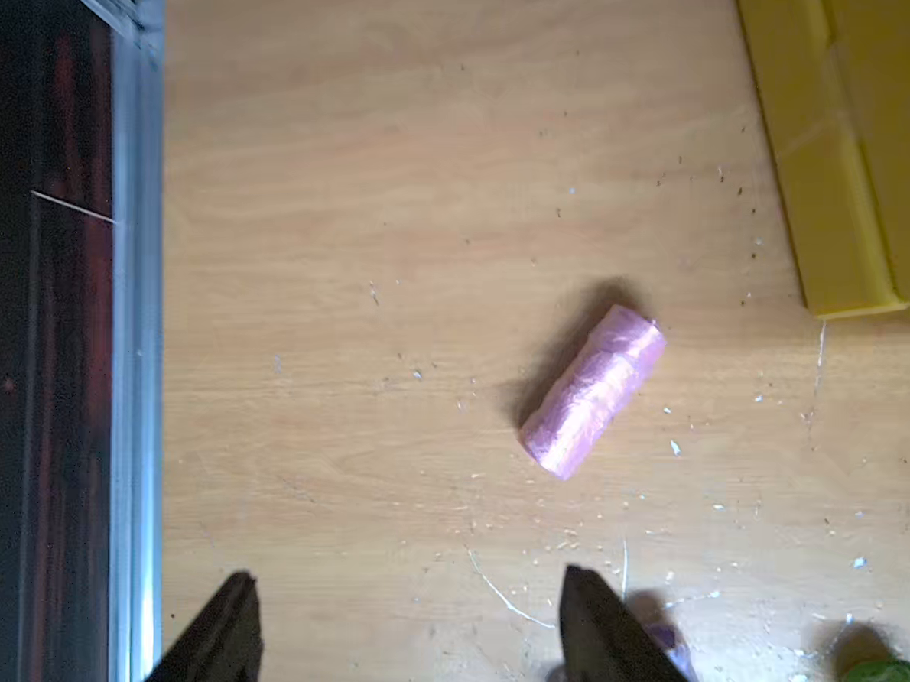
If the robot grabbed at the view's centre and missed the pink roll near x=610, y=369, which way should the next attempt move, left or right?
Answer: right
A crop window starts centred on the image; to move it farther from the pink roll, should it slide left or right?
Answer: left
